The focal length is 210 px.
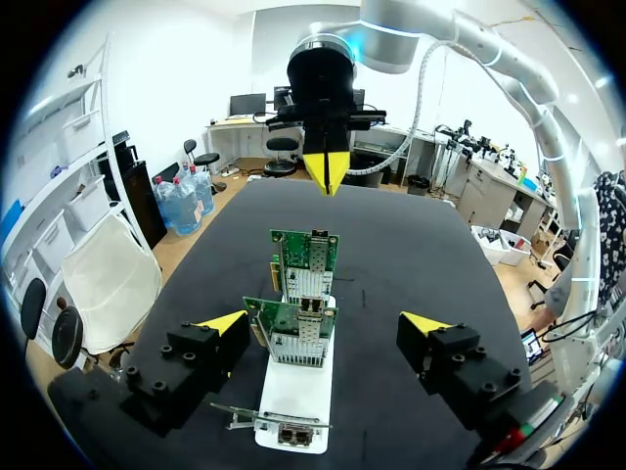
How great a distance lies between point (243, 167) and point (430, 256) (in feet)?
9.651

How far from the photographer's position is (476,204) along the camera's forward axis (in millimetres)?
1509

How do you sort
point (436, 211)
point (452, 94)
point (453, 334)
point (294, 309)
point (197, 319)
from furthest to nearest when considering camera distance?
point (452, 94), point (436, 211), point (197, 319), point (294, 309), point (453, 334)

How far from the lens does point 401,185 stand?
2.519 meters

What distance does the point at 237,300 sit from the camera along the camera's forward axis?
294 mm

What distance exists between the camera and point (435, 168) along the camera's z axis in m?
2.225

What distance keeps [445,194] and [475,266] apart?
2.313 meters

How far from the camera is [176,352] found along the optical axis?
0.189 feet

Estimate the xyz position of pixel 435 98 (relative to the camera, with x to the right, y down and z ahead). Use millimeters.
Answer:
(1536, -1913, 1989)

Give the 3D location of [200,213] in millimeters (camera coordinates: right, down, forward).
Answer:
(-1104, -231, 1614)

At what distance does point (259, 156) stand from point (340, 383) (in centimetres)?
334.6

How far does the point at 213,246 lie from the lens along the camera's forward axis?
0.380 metres

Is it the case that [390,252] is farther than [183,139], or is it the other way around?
[183,139]

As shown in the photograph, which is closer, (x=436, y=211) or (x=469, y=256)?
(x=469, y=256)

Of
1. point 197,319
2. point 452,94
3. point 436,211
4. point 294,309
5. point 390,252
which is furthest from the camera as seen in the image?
point 452,94

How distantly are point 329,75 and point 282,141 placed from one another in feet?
6.296

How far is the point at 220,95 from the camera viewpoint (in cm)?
211.6

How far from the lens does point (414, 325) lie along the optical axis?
0.090m

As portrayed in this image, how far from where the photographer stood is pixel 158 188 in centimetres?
136.1

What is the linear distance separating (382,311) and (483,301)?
22.9cm

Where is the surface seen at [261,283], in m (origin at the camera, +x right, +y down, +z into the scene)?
(-0.100, 0.072, 0.324)

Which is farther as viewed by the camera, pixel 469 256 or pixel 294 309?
pixel 469 256

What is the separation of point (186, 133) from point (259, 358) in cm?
259.5
